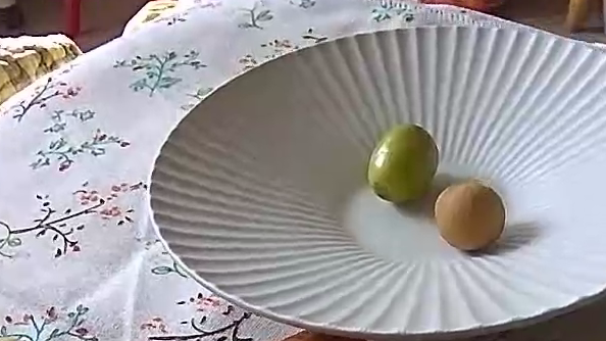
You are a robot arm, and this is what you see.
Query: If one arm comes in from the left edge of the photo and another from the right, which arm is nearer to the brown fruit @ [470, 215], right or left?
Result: right
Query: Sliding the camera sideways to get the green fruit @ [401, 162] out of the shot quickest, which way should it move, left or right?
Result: left
